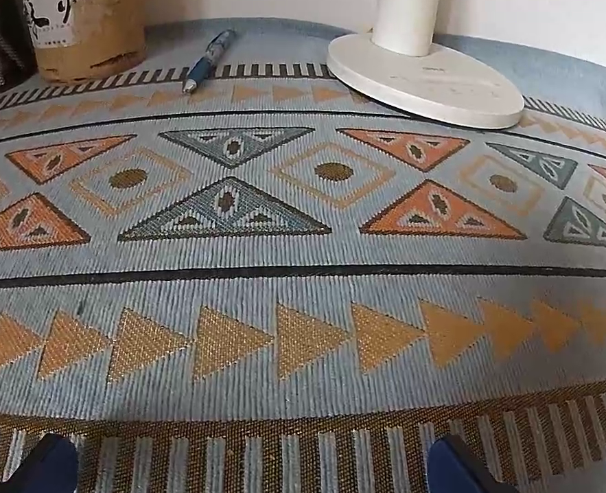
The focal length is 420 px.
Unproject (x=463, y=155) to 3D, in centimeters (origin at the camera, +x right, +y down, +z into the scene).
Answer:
(9.7, -5.7, 23.8)

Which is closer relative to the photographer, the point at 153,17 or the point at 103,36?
the point at 103,36

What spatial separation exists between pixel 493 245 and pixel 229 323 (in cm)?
12.5

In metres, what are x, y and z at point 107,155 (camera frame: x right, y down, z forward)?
(-0.104, -0.053, 0.209)

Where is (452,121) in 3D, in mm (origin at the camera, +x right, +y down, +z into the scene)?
(98, -84, 256)

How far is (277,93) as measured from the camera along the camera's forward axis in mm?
271

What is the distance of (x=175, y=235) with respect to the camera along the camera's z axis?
16.6 centimetres

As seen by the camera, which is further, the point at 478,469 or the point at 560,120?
the point at 560,120

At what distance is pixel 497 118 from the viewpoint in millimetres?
259

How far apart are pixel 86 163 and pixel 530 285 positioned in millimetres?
226

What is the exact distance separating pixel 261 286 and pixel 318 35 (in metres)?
0.306

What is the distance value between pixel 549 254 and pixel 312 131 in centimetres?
14.3

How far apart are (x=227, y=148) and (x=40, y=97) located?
18.5cm

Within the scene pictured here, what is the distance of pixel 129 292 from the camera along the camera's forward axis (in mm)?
144

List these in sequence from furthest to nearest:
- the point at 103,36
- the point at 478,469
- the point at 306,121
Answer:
1. the point at 103,36
2. the point at 306,121
3. the point at 478,469

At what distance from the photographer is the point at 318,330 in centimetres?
14.0

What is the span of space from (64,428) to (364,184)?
0.165 m

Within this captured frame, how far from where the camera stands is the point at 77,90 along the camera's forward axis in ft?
0.903

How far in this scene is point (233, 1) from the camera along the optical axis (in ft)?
1.139

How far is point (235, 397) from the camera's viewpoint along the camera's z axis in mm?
119

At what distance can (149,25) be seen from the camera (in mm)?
348

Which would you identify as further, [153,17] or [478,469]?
[153,17]

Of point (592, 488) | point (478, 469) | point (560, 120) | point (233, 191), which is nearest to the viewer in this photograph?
point (478, 469)
